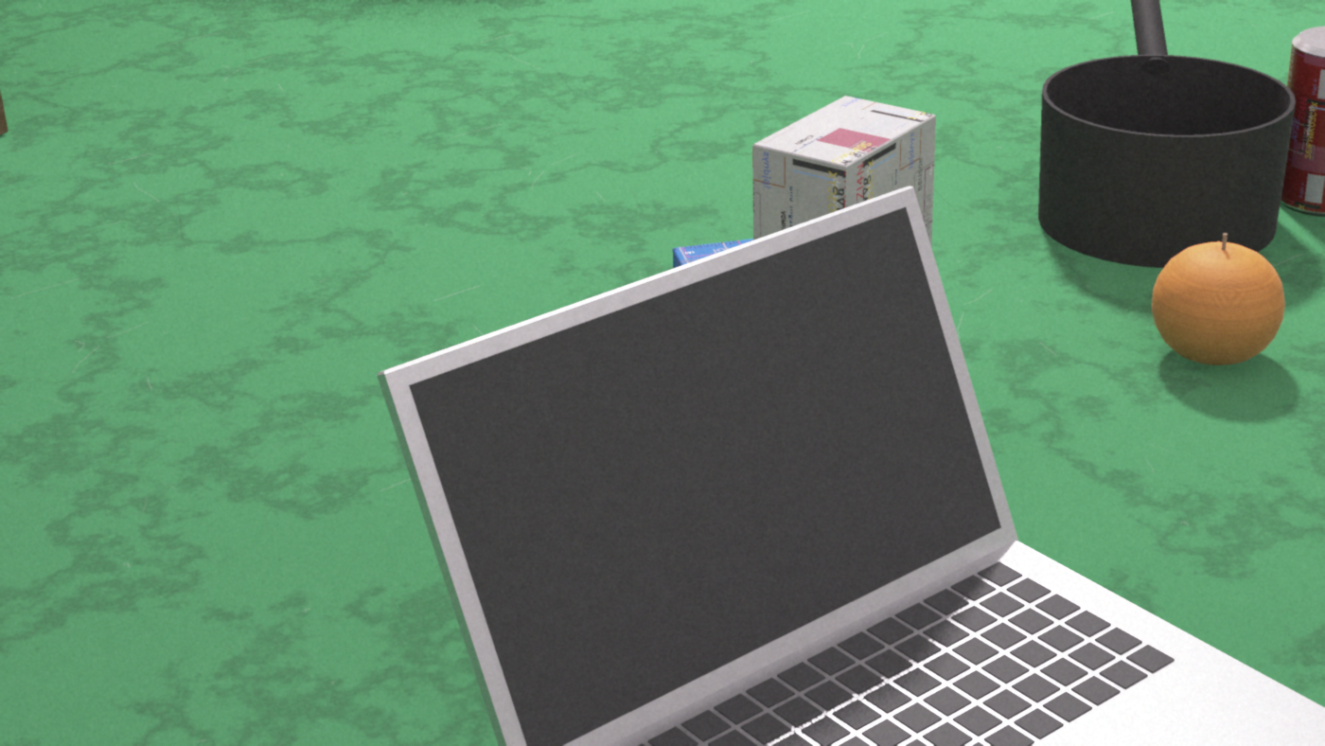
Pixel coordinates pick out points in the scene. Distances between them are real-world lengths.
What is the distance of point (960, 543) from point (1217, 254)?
0.997 ft

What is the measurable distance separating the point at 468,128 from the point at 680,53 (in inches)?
9.84

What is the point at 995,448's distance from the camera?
1137 millimetres

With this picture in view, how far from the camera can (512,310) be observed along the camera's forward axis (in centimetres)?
132.1

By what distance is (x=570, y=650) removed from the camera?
2.885 ft

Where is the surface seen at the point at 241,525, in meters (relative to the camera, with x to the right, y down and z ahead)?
(-0.229, 0.083, 1.087)

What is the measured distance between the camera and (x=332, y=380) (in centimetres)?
123.8

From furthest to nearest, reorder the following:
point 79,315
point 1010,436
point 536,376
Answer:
1. point 79,315
2. point 1010,436
3. point 536,376

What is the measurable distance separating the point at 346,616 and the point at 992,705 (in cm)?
32.6

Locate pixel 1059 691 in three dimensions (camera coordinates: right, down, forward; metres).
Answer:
(0.181, 0.145, 0.912)

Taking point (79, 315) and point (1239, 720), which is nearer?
point (1239, 720)

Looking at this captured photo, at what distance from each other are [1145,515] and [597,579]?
1.110ft

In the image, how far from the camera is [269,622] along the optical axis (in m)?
1.003

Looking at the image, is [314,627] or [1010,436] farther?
[1010,436]

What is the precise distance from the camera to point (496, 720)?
860 mm

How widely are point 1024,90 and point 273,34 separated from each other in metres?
0.704

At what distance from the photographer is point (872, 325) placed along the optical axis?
3.238ft

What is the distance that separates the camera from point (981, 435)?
1.021 metres

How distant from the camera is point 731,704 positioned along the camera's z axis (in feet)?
2.981

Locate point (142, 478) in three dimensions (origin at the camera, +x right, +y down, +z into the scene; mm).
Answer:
(-296, 60, 1136)

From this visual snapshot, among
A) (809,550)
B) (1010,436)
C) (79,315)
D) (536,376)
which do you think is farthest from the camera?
(79,315)

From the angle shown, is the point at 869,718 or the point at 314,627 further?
the point at 314,627

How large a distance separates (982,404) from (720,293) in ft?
0.982
